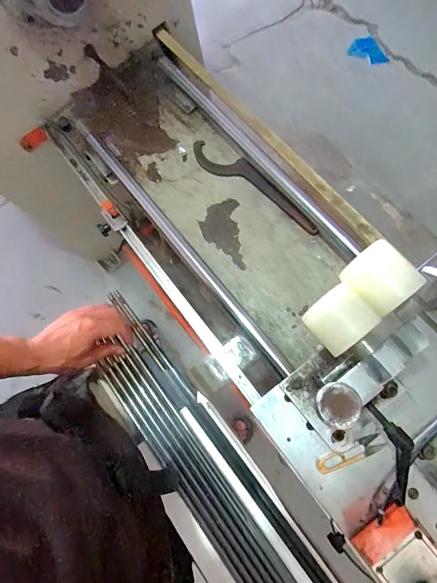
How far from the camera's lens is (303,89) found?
1.736 meters

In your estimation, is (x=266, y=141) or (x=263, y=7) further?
(x=263, y=7)

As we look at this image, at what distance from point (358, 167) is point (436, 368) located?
148.6 cm

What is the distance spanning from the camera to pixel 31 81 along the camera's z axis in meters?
0.775

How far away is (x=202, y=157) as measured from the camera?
77.6cm

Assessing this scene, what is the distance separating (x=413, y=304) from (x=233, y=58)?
5.520 feet

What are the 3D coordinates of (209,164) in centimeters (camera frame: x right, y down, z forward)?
(-2.0, -27.4, 77.5)

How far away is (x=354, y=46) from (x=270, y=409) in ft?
5.519

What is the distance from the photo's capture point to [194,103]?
764 millimetres

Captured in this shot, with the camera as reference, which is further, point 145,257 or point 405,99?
point 405,99

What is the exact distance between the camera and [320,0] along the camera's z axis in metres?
1.546

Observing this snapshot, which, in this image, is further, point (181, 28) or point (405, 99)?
point (405, 99)

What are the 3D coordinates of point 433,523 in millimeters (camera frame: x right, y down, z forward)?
(290, 312, 484)

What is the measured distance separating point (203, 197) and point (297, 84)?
4.342 feet

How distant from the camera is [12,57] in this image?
715mm

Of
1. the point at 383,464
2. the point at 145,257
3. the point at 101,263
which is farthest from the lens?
the point at 101,263

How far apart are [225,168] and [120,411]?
52.0cm

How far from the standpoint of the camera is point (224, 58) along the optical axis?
5.472 ft

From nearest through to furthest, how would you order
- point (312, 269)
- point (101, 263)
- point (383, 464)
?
point (383, 464)
point (312, 269)
point (101, 263)

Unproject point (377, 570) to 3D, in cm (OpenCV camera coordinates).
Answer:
(17.9, 31.4, 40.5)

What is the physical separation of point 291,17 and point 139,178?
4.475 feet

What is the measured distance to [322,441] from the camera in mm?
524

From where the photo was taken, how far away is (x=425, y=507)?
1.609 feet
